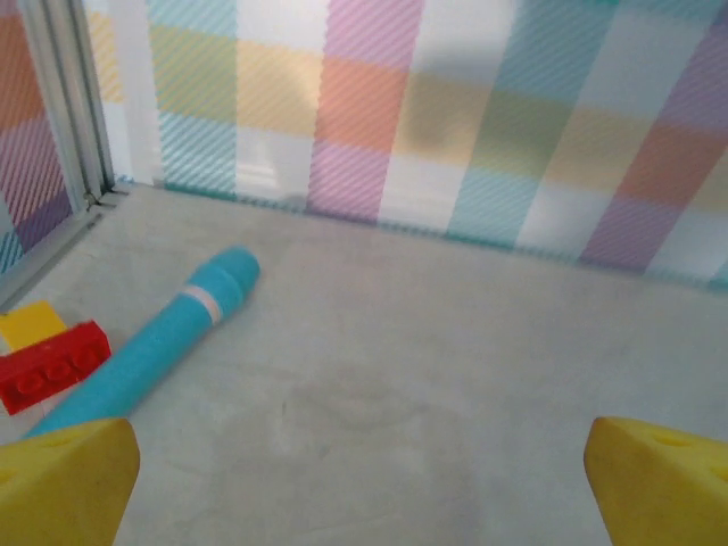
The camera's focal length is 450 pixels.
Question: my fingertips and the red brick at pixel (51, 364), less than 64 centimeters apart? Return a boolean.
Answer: true

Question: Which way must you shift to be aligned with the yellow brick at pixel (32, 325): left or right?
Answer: That's left.

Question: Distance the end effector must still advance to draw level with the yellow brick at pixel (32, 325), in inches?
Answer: Around 7.2 inches to go.

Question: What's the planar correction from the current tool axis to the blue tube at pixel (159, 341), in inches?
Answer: In the gripper frame, pointing the fingers straight at the blue tube at pixel (159, 341) calls for a shift of 5.3 inches to the left and 4.0 inches down.

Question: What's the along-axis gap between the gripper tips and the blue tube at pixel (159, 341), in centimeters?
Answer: 18.3 centimeters.

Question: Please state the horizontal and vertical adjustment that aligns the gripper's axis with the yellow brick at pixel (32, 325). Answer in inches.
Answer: You'd move 8.6 inches to the left and 3.5 inches down.

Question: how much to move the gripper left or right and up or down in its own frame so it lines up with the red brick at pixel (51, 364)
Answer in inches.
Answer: Aligning the claw with the red brick at pixel (51, 364) in the gripper's frame takes 7.6 inches to the left and 4.0 inches down.

